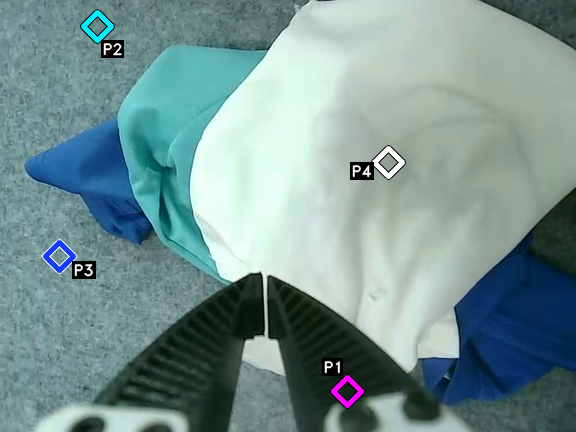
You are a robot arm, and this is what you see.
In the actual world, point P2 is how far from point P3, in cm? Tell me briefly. Somewhere around 17.0 centimetres.
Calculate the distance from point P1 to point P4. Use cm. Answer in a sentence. The distance is about 12.9 centimetres.
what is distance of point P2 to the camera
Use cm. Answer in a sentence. The depth is 29.0 centimetres.
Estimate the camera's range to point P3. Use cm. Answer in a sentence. The camera is 30.7 centimetres from point P3.
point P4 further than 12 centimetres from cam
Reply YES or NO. YES
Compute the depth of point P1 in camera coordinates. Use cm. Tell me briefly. Roughly 8.3 centimetres from the viewpoint.
